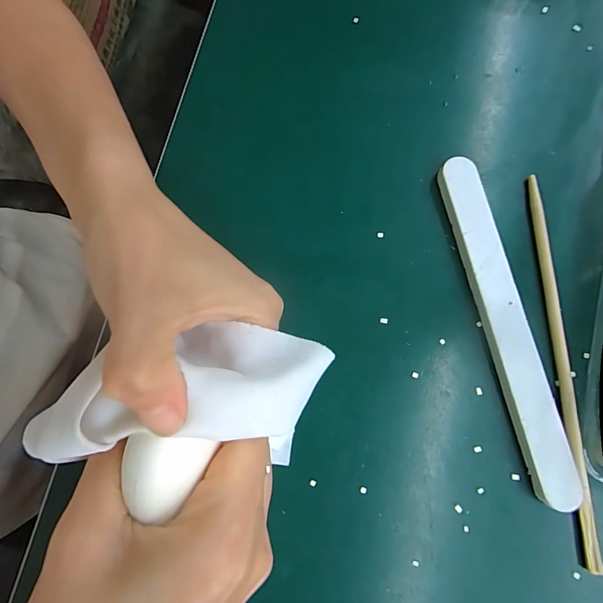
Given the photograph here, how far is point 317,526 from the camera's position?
0.547 feet

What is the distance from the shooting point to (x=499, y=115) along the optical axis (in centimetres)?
20.8

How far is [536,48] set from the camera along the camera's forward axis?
0.215 metres

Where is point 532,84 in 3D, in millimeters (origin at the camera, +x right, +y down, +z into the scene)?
(135, -127, 213)

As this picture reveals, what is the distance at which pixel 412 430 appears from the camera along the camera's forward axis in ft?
0.576

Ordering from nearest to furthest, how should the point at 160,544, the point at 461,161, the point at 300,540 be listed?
the point at 160,544 < the point at 300,540 < the point at 461,161

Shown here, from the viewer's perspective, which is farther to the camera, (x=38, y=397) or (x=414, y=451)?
(x=38, y=397)

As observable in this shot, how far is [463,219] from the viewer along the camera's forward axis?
0.188 metres

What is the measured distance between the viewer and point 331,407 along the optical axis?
0.583 feet

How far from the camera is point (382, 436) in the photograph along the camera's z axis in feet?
0.574

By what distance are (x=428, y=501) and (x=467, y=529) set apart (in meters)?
0.021

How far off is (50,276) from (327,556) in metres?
0.307

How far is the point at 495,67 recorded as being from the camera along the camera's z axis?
0.212 m

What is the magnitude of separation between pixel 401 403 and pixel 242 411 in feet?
0.305

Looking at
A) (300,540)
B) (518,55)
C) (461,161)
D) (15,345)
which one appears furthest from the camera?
(15,345)

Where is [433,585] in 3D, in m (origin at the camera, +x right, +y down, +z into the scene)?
(0.059, 0.127, 0.163)

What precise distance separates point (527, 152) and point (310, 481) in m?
0.211

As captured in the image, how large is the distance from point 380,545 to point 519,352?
111mm

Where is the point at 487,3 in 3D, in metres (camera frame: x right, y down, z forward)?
(0.113, -0.182, 0.222)

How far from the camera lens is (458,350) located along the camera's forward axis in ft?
0.599

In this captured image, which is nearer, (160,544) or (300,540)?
(160,544)

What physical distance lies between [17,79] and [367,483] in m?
0.263

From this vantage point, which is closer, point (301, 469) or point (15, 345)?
point (301, 469)
